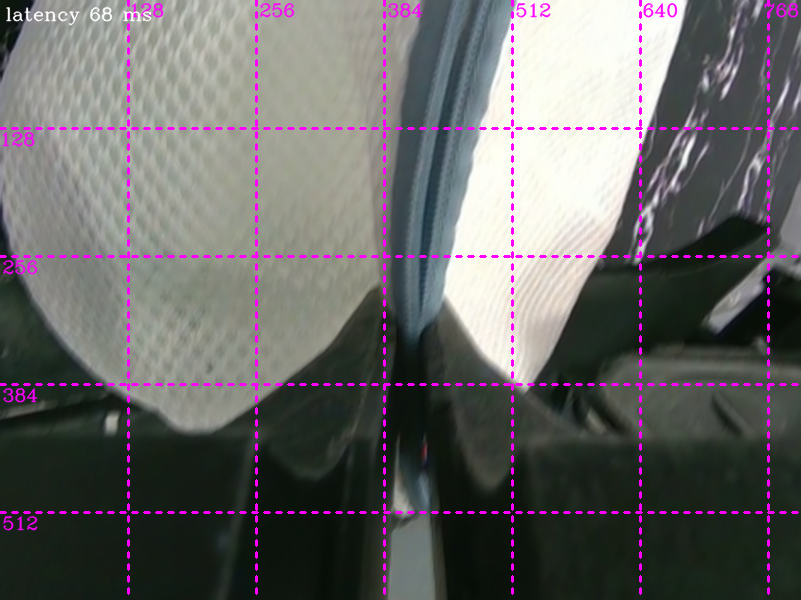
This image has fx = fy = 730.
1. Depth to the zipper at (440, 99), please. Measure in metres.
0.110
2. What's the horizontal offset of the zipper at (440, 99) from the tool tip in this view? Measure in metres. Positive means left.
-0.005
